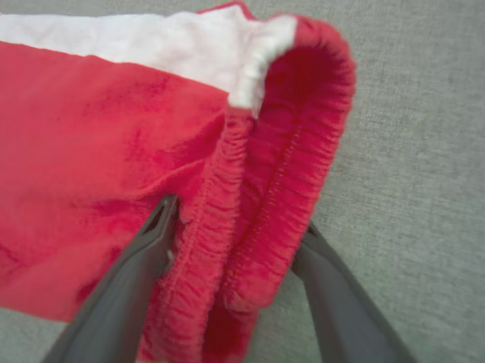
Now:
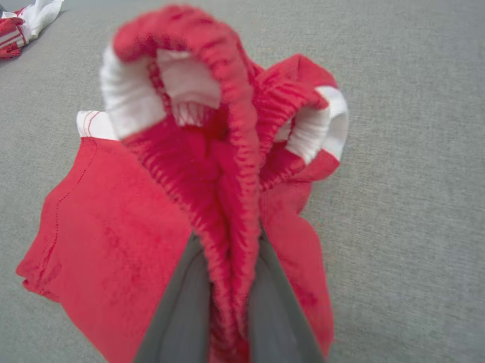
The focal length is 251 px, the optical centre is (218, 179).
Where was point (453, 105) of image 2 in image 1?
out of view
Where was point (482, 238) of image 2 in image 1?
out of view
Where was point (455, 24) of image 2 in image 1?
out of view
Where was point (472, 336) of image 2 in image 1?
out of view
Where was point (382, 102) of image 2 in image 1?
out of view
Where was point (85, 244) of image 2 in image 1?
[78, 148]
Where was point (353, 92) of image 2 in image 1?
out of view
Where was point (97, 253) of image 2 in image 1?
[94, 159]
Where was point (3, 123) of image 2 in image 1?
out of view
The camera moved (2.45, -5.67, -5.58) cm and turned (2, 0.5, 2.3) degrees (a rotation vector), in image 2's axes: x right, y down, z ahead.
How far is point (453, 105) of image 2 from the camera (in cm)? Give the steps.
Match in image 1: out of view, so can't triangulate
Depth ≈ 16.8 cm
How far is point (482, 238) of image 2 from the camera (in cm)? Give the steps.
Match in image 1: out of view, so can't triangulate
Depth ≈ 13.4 cm
